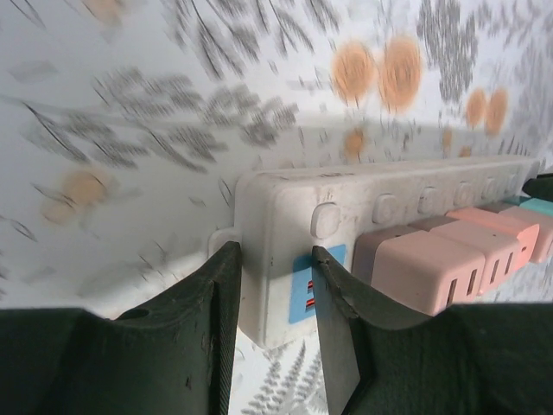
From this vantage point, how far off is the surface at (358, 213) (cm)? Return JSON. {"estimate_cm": 16.4}
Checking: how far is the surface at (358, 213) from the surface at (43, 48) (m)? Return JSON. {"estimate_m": 0.136}
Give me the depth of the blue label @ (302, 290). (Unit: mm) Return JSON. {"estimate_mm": 155}
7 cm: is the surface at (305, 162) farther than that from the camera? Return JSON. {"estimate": true}
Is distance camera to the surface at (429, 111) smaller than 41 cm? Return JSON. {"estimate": true}
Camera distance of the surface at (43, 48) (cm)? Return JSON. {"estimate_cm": 10.0}
